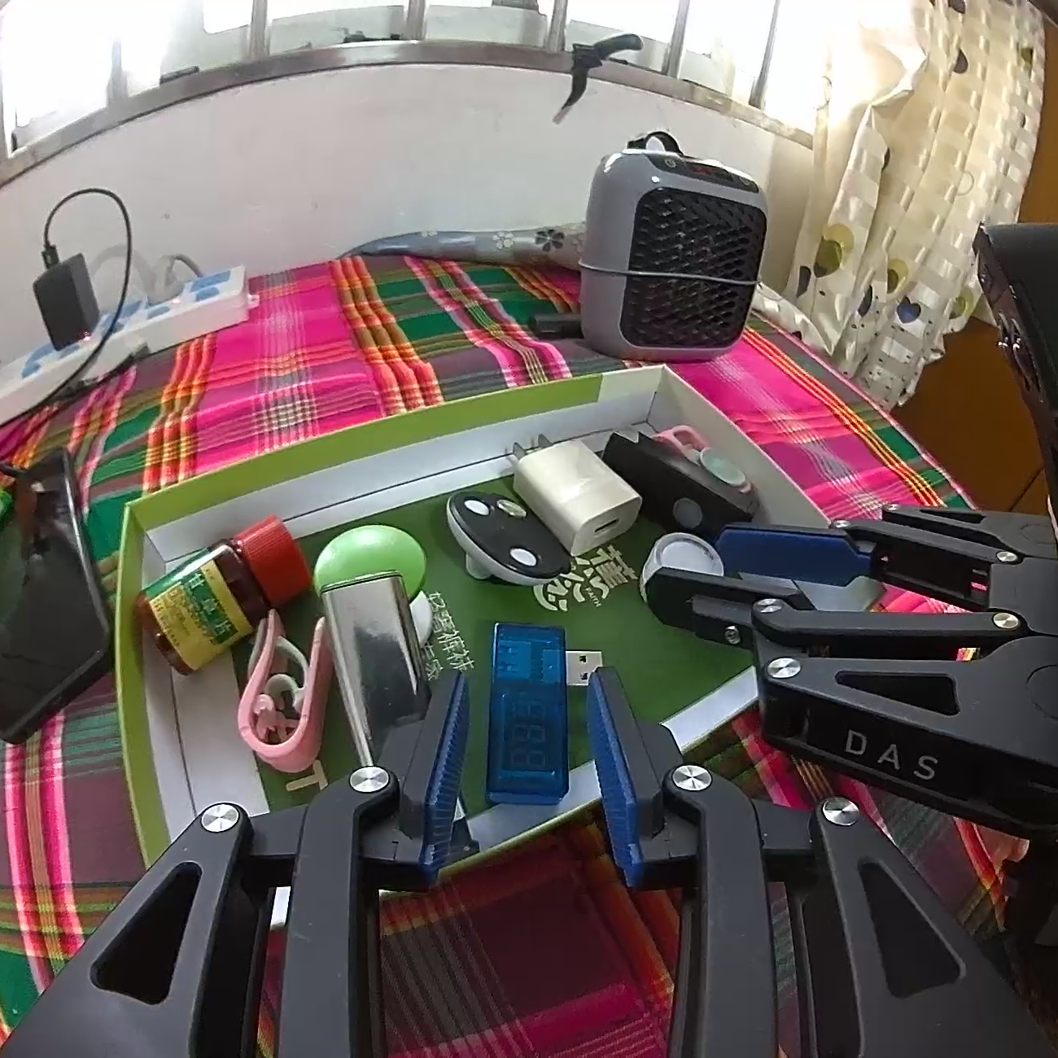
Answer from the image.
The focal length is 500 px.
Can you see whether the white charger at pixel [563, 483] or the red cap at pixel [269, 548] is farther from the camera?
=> white charger
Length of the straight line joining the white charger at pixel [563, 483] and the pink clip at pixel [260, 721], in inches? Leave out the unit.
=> 5.1
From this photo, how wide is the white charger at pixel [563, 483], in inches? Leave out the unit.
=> 1.8
